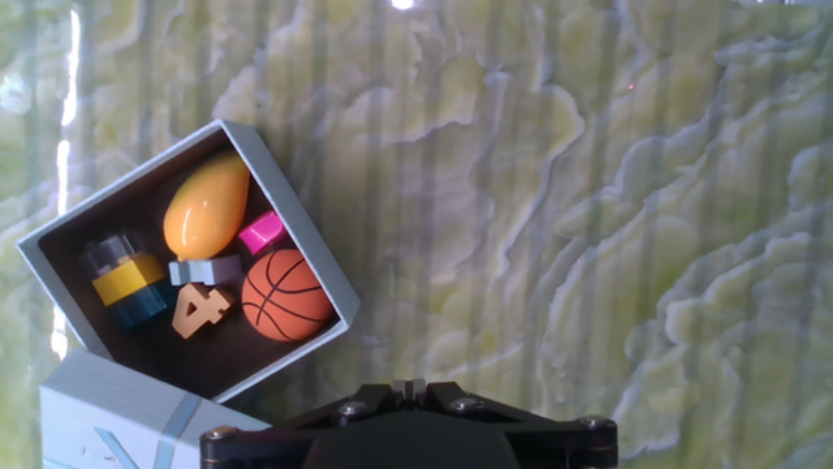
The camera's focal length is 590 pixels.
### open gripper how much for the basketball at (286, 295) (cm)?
5.0 centimetres

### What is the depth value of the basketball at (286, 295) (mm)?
363 millimetres

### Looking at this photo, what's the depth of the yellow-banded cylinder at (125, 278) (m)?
0.388 metres

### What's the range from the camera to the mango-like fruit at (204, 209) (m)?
0.383 metres

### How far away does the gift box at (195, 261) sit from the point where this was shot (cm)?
39.5 centimetres

